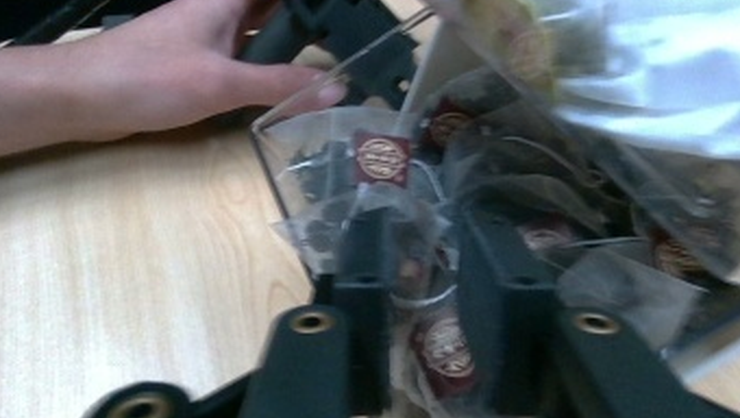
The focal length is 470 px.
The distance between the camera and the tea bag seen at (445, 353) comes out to ten centimetres.
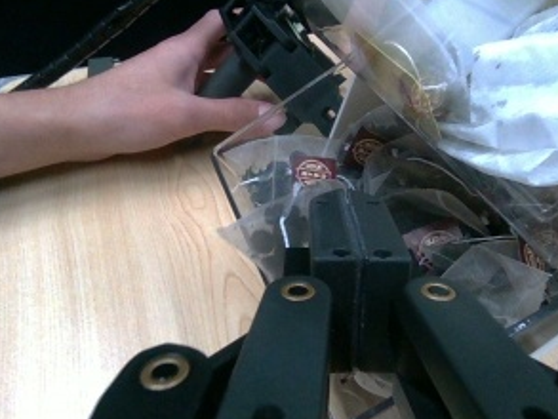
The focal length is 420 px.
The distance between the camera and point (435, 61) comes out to nine centimetres.
